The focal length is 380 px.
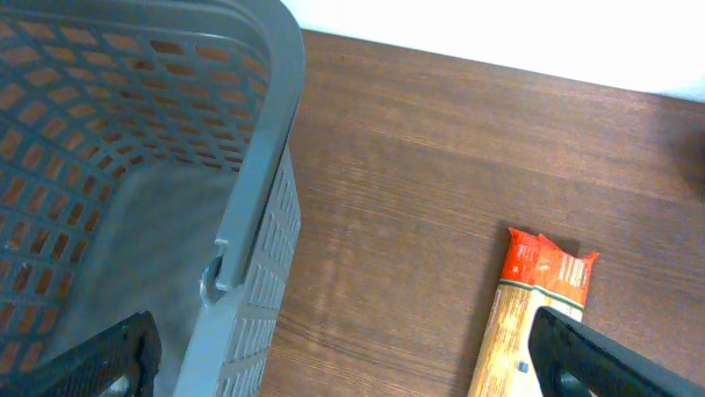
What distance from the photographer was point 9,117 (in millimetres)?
305

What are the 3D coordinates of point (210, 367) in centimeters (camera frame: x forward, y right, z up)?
(15.9, -6.0, -7.2)

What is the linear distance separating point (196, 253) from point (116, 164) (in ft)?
0.486

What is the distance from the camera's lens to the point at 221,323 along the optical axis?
0.165 meters

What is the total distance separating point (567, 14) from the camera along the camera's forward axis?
0.435 meters

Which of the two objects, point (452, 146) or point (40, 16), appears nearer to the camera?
point (40, 16)

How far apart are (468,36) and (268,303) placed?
0.423 m

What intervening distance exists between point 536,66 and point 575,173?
0.161 m

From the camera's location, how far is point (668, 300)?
41.0 centimetres

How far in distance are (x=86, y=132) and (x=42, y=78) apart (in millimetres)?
77

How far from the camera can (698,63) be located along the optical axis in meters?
0.443

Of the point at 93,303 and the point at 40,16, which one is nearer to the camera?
the point at 40,16

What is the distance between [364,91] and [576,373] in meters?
0.488

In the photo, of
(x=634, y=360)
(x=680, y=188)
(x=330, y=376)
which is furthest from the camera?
(x=680, y=188)

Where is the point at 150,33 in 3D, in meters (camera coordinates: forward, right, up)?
(0.254, -0.138, 0.113)

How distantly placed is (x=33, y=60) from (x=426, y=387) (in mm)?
468

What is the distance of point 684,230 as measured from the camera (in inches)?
17.10

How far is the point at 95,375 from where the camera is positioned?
0.239 ft

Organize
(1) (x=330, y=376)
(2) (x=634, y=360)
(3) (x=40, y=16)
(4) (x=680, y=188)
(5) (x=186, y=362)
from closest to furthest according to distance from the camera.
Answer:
(2) (x=634, y=360)
(5) (x=186, y=362)
(3) (x=40, y=16)
(1) (x=330, y=376)
(4) (x=680, y=188)

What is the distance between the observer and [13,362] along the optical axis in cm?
35.5

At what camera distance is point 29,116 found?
1.064 ft

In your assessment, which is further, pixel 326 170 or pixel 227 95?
pixel 326 170

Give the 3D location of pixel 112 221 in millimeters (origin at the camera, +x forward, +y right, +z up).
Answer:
(450, -291, -27)
